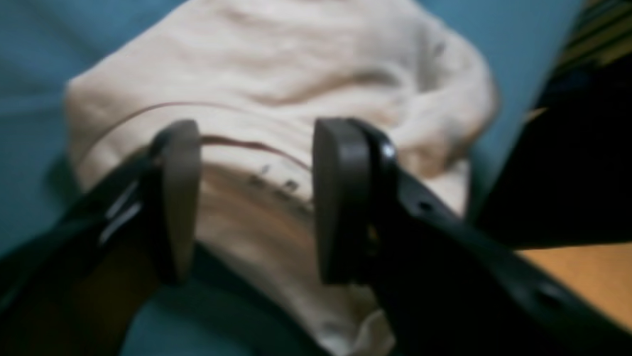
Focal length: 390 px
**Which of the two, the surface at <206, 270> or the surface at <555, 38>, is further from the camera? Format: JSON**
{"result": "surface at <555, 38>"}

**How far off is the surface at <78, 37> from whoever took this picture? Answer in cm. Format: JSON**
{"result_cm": 20.3}

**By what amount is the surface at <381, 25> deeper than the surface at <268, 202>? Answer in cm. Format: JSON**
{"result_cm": 5.4}

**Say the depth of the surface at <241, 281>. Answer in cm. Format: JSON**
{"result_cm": 21.0}

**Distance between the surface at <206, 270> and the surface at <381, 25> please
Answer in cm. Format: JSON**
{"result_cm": 16.9}

